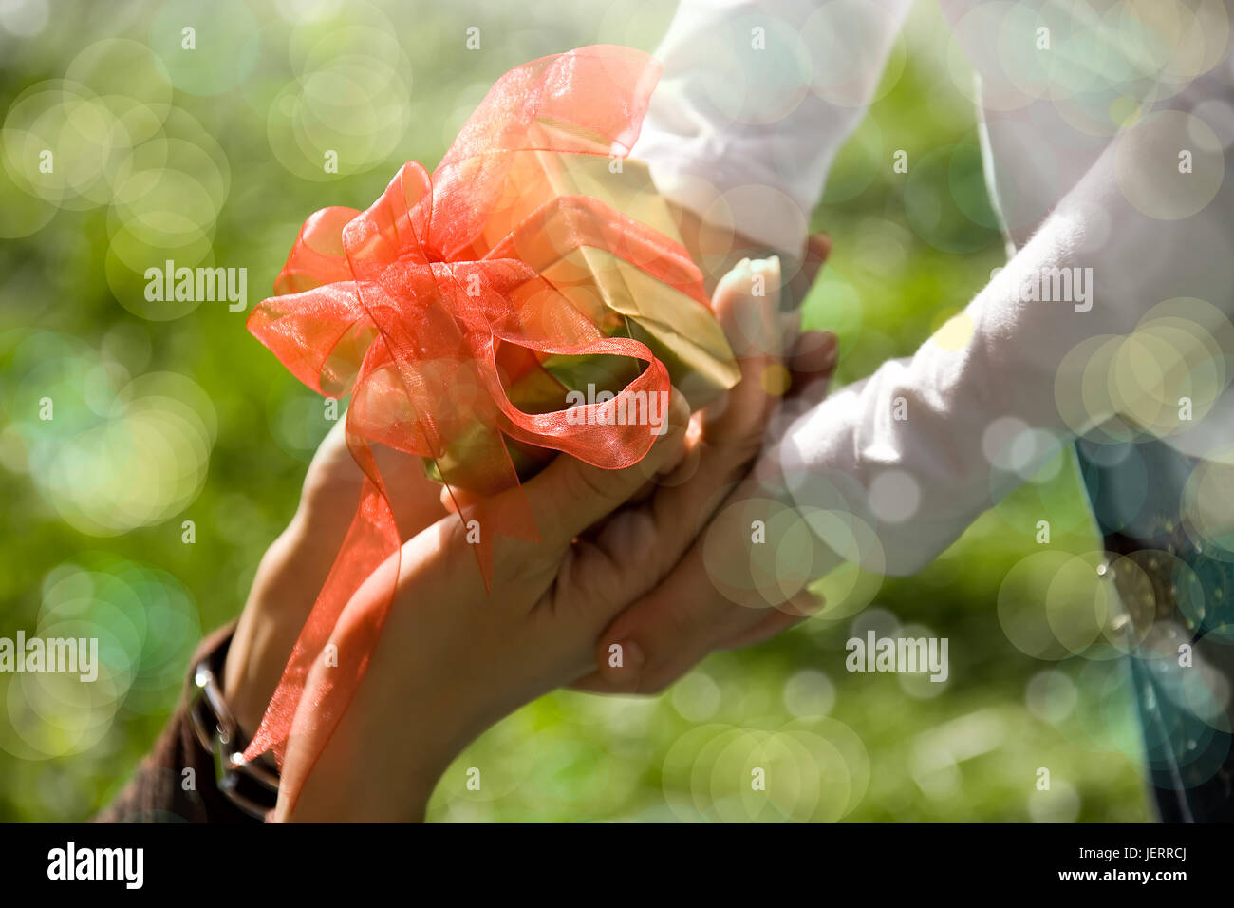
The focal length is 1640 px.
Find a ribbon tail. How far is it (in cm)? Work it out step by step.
Pixel: (321, 629)
Edges: (284, 800), (369, 447)
Span in pixels = sqrt((369 - 284)^2 + (800 - 447)^2) = 363 px
Physical span: about 10.1 cm
Depth = focal length * physical span / span in pixels = 1640 * 10.1 / 363 = 45.6 cm
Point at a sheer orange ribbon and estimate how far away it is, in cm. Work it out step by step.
Pixel: (455, 330)
Edges: (251, 756), (596, 46)
Span in pixels = sqrt((596 - 251)^2 + (756 - 46)^2) = 789 px
Physical span: about 21.2 cm
Depth = focal length * physical span / span in pixels = 1640 * 21.2 / 789 = 44.1 cm
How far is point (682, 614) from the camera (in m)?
0.512
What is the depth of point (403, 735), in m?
0.477
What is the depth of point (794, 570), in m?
0.514
